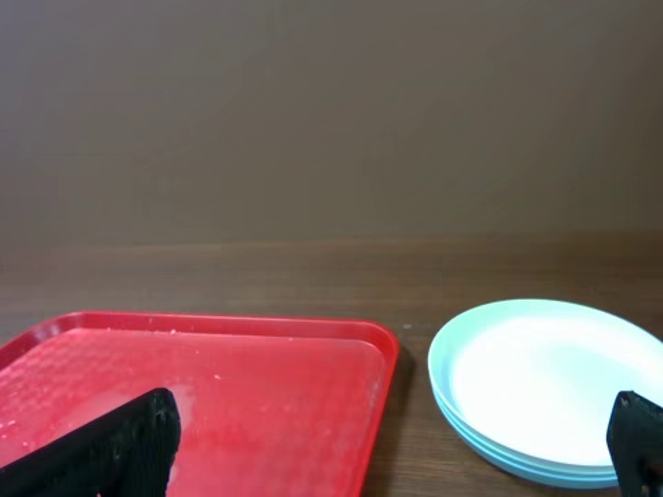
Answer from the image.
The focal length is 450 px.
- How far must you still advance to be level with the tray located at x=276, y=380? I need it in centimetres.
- 23 centimetres more.
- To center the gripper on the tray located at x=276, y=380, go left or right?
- That's left.
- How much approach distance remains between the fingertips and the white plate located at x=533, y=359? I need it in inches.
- 9 inches ahead.
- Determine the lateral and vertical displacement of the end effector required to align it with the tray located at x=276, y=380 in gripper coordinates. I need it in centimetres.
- In the end effector's frame, pointing the fingers straight at the tray located at x=276, y=380 calls for a shift of 10 centimetres left and 19 centimetres down.
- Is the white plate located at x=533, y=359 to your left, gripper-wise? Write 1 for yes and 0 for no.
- 0
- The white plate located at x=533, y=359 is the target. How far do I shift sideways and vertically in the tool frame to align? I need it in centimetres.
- The gripper should go 11 centimetres right and 17 centimetres down.
